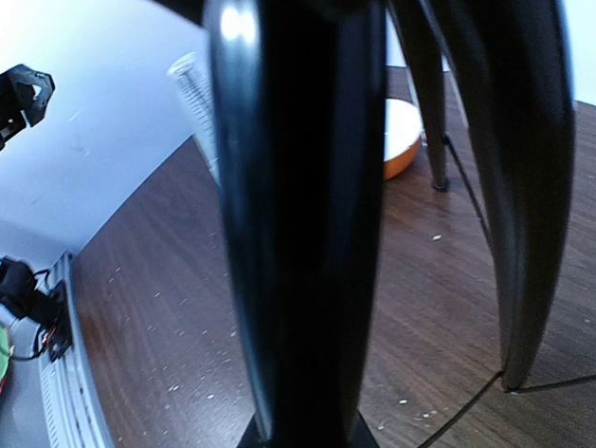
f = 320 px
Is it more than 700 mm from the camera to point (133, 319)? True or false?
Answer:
false
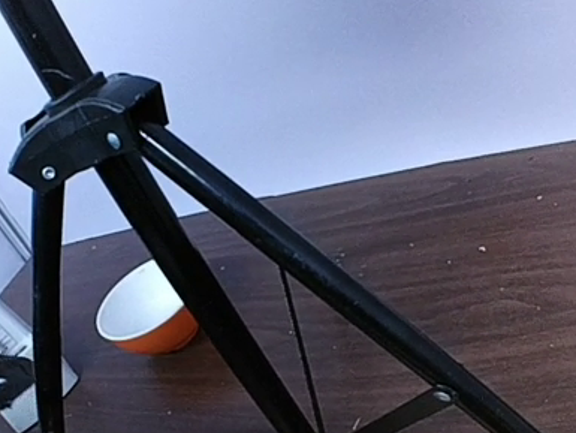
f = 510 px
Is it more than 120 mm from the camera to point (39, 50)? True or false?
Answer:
true
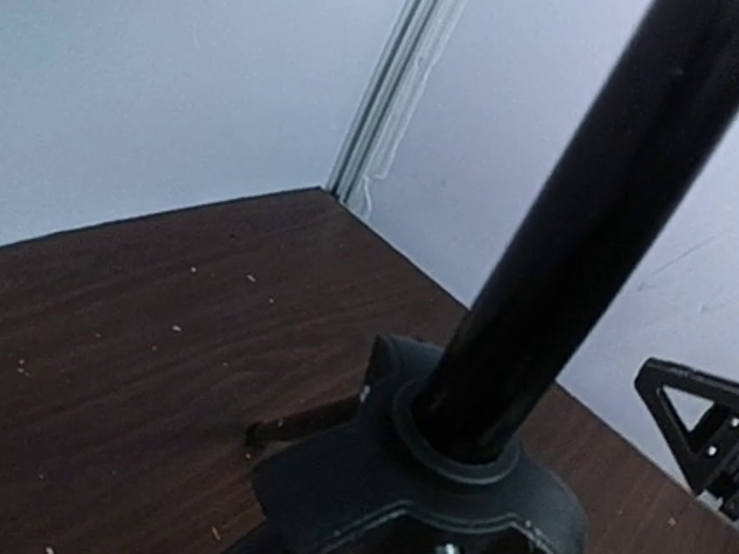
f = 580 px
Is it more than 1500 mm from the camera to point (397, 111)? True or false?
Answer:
false
